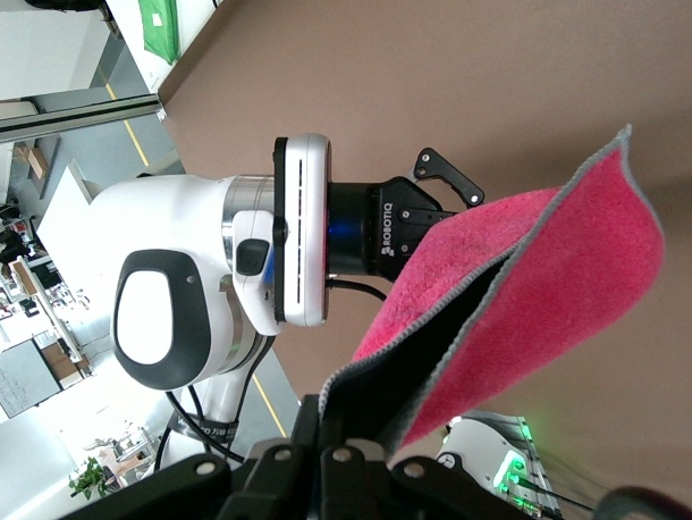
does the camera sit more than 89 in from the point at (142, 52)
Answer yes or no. No.
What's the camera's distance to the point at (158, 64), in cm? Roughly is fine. 115 cm.
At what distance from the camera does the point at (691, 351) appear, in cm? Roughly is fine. 54 cm.
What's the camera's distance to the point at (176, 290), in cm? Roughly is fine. 36 cm.
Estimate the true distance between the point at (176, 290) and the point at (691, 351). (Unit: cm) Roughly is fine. 61 cm.
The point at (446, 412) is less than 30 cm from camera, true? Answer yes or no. Yes.
